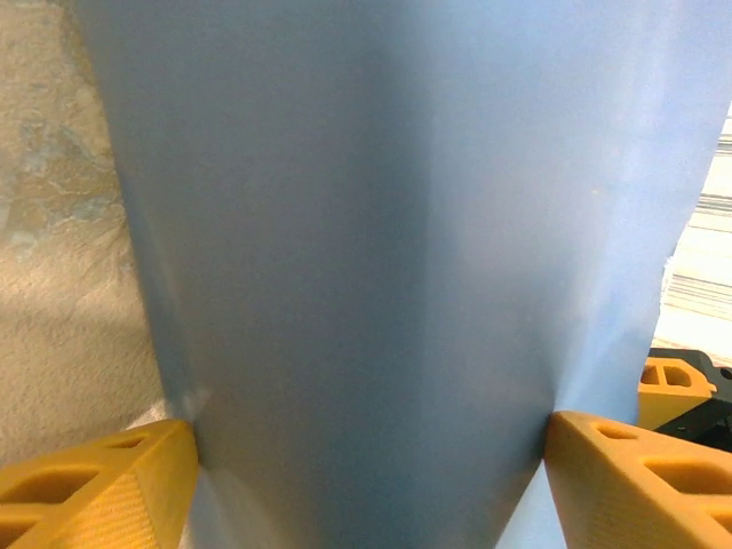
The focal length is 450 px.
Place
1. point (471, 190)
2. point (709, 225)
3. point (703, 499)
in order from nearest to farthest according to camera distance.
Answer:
point (703, 499), point (471, 190), point (709, 225)

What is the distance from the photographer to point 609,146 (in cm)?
10.2

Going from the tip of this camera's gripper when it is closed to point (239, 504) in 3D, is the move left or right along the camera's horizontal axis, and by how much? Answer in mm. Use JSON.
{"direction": "left", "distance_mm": 28}

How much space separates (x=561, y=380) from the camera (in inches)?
4.13

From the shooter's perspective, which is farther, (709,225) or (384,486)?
(709,225)

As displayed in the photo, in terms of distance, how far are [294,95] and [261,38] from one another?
0.01m

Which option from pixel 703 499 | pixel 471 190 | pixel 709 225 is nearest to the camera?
pixel 703 499

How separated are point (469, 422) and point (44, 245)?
3.38 inches

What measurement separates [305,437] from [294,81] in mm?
64

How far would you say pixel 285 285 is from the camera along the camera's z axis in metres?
0.08

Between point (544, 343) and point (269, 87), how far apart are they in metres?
0.08

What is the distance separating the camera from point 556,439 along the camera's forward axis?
0.09 m

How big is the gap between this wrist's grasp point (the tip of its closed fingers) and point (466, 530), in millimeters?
31

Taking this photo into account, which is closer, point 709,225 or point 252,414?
point 252,414

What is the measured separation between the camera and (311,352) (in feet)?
0.27

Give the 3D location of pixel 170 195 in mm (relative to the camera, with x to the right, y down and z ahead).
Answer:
(-35, -14, 81)

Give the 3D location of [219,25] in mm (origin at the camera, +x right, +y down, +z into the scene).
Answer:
(-23, -39, 71)

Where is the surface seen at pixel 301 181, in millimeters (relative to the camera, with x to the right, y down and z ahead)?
(-10, -15, 75)

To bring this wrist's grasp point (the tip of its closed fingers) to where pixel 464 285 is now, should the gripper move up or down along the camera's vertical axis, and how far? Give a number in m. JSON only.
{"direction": "up", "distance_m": 0.032}

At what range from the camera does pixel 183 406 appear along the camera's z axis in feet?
0.32

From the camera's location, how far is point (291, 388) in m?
0.08

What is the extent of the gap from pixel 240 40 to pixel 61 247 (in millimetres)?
49

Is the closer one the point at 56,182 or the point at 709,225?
the point at 56,182

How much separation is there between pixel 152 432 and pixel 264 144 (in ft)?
0.19

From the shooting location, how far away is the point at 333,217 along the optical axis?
0.249ft

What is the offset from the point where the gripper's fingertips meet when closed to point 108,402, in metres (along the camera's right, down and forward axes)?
(-0.055, -0.007, 0.000)

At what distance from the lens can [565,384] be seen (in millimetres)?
107
